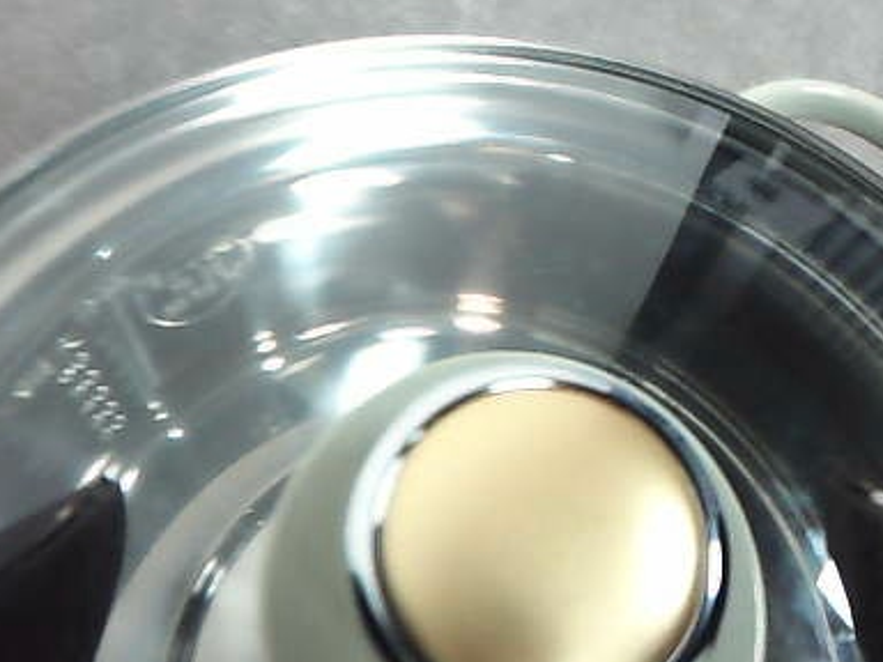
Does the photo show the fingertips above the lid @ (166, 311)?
No.

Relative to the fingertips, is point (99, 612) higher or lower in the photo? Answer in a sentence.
Point (99, 612) is lower in the photo.

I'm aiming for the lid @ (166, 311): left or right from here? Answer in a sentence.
With the gripper as reference, the lid @ (166, 311) sits to the left.

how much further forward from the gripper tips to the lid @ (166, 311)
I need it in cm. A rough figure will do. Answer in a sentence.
Along the gripper's pointing direction, the lid @ (166, 311) lies ahead of the fingertips by 9cm.

